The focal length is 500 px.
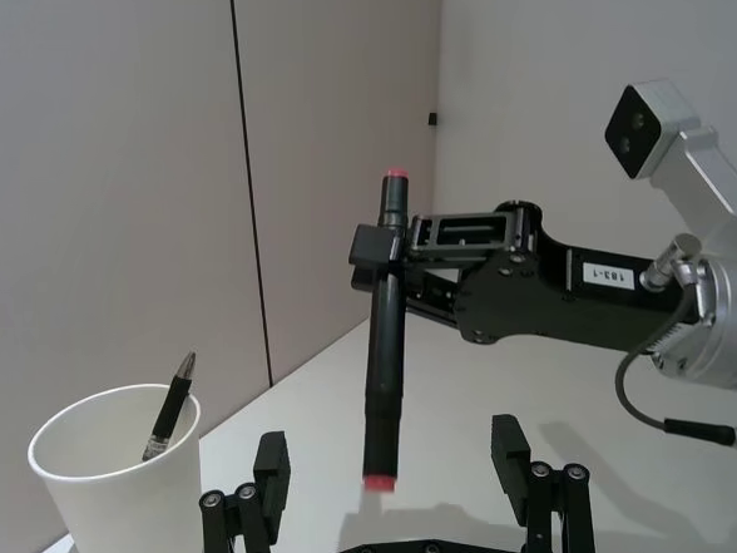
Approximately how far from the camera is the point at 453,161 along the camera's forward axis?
75.9 centimetres

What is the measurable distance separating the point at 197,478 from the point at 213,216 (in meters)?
0.219

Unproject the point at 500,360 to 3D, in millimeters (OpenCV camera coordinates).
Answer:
(162, 103, 605)

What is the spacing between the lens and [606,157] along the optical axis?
632 mm

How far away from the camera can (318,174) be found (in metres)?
0.548

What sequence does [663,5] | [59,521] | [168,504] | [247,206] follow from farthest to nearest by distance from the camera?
[663,5]
[247,206]
[59,521]
[168,504]

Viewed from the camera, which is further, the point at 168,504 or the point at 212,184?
the point at 212,184

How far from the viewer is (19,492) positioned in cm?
31.6

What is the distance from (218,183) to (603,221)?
506 mm

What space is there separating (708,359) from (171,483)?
0.887 feet

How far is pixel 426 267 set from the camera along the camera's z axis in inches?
8.52

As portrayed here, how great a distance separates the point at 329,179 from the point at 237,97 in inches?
6.27

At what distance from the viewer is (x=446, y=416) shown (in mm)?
490

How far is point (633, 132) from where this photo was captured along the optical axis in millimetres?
284

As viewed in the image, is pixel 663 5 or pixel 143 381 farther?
pixel 663 5

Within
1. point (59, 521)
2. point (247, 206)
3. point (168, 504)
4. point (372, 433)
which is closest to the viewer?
point (372, 433)

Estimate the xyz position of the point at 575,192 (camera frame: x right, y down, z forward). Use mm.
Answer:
(283, -115, 669)

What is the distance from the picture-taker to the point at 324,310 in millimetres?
595

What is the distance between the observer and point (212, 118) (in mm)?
411

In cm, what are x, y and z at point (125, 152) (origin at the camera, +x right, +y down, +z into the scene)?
(-17.2, -8.8, 34.8)

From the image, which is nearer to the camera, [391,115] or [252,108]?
[252,108]

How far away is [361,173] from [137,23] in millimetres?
322

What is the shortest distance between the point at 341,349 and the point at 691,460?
37.4 centimetres
